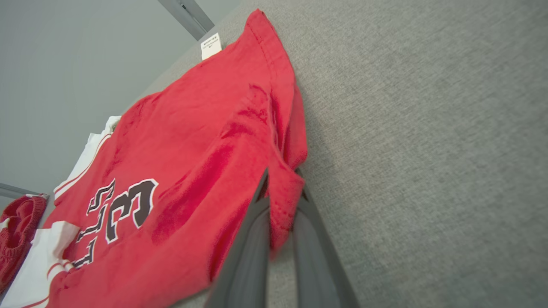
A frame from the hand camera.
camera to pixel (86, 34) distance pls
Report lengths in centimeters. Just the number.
51.1
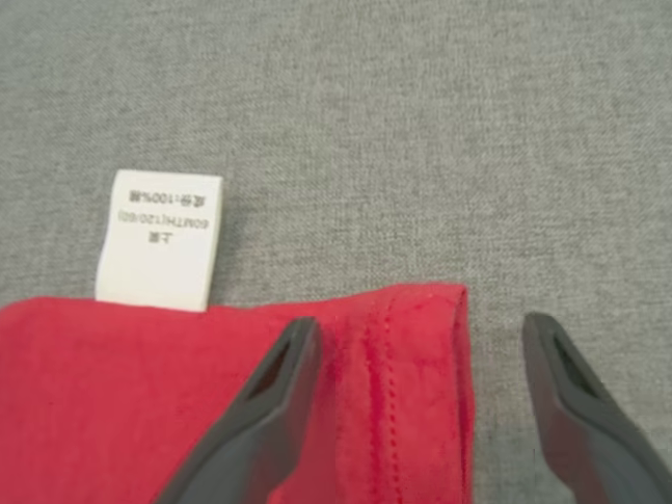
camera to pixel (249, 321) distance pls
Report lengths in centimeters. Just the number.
11.8
